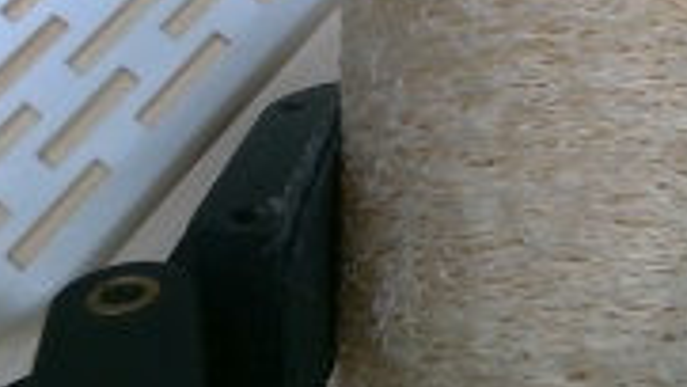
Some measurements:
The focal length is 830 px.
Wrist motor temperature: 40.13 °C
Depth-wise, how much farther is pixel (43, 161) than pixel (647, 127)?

0.096 m.

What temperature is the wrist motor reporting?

The wrist motor is reporting 40.13 °C.

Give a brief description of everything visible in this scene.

A rough, fibrous tan surface fills the right side of the view. Beside it is a dark gripper part with small holes, and a white panel with rows of slots lies at the upper left on a pale surface.

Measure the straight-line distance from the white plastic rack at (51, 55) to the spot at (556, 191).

0.126 m.

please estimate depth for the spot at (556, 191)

0.062 m.

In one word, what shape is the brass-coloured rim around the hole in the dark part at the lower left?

Round

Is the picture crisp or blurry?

The picture is rather blurry and low in detail.

